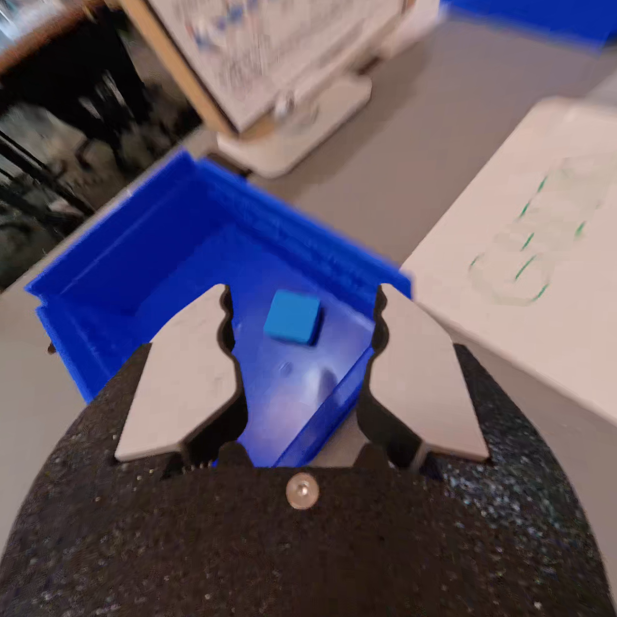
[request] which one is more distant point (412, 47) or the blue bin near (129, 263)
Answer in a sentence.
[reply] Between point (412, 47) and the blue bin near (129, 263), the object deeper in the scene is point (412, 47).
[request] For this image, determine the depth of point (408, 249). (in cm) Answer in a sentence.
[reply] Relative to the camera, point (408, 249) sits at a depth of 30.0 centimeters.
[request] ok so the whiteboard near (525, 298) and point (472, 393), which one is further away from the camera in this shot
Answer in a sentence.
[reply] Of the pair the whiteboard near (525, 298) and point (472, 393), the one farther out is the whiteboard near (525, 298).
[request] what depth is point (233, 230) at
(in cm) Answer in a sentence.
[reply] The estimated depth of point (233, 230) from the camera is 36.2 centimeters.
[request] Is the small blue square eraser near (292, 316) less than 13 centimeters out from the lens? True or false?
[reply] false
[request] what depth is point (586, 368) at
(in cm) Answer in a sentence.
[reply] The range from the camera to point (586, 368) is 22.4 centimeters.
